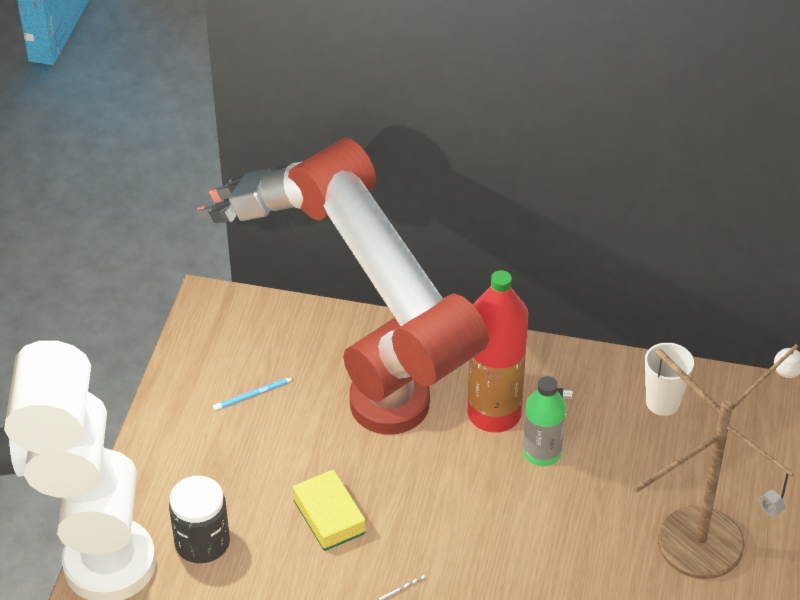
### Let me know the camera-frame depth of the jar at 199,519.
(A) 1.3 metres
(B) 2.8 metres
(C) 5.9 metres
B

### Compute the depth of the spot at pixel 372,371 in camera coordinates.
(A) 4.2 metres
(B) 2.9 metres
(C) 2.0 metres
B

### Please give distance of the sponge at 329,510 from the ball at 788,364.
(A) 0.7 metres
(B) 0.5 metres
A

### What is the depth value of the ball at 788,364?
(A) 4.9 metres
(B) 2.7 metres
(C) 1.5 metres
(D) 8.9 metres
B

